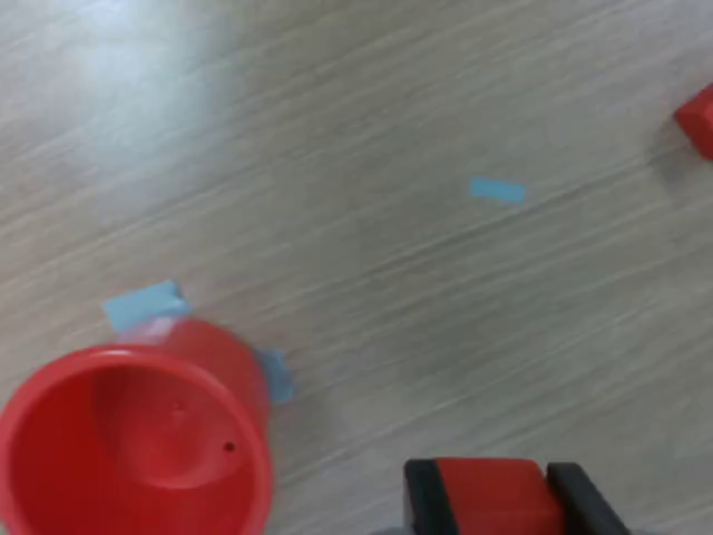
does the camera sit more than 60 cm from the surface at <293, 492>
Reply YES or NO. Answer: NO
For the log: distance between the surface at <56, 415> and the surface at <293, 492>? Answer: 11.2 cm
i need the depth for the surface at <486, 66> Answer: 28.0 cm
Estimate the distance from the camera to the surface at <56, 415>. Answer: 26.1 cm
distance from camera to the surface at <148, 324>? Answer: 28.0 cm
